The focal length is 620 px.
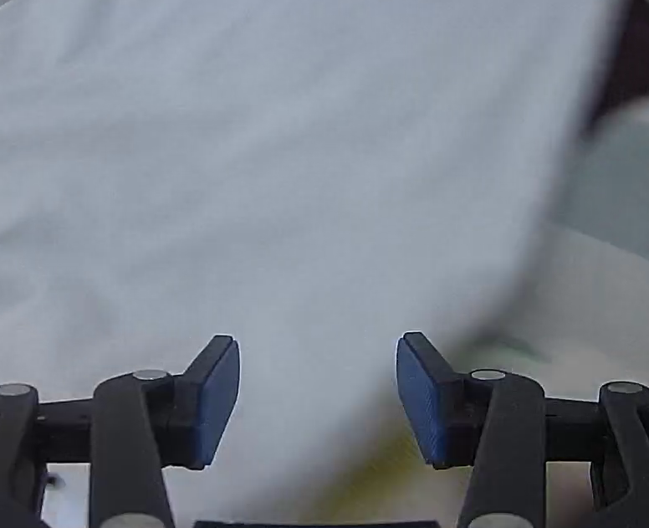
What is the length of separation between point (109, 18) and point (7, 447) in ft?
1.24

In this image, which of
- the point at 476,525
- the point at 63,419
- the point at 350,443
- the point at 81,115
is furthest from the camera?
the point at 81,115

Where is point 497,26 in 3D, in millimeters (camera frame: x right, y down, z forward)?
(94, -126, 313)

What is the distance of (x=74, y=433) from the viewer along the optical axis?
8.9cm

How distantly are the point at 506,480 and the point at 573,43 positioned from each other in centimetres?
29.2

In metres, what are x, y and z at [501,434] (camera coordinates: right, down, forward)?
(0.024, 0.023, 0.081)

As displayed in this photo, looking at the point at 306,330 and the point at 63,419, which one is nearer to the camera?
the point at 63,419

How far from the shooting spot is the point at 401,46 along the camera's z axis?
0.33 metres

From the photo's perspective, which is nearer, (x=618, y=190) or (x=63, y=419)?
(x=63, y=419)

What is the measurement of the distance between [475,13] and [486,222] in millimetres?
118

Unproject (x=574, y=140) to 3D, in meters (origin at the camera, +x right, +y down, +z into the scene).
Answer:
(0.128, -0.061, 0.301)

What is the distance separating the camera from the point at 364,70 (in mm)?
328

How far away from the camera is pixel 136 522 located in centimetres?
6.1

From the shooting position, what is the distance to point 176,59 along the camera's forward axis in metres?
0.36

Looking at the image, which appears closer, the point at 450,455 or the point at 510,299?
the point at 450,455

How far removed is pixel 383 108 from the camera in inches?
12.63

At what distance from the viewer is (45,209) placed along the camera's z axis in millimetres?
338

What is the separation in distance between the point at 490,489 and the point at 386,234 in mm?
243

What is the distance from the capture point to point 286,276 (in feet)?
1.03

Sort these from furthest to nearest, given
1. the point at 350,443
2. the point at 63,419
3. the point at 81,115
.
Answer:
the point at 81,115
the point at 350,443
the point at 63,419

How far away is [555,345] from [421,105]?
0.453 ft

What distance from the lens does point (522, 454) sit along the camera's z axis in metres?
0.07

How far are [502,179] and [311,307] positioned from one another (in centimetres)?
11.2
